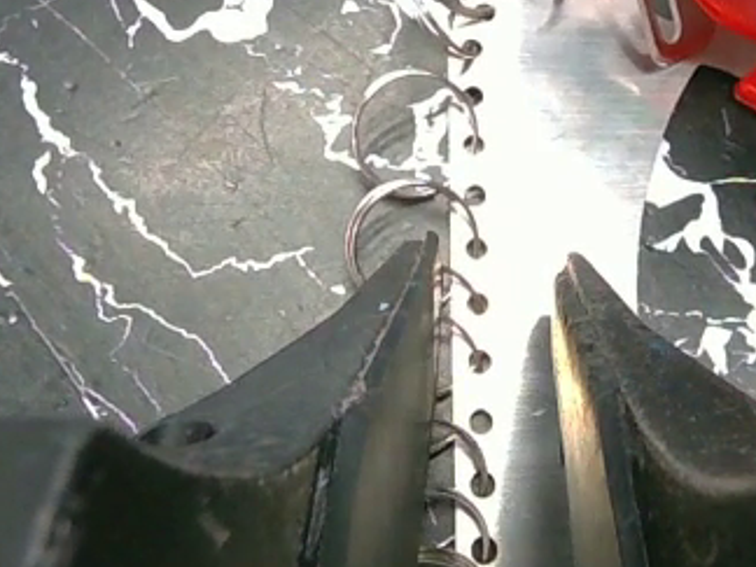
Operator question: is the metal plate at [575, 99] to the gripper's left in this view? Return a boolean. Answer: False
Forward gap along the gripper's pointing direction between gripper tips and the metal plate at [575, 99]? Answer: 4.2cm.
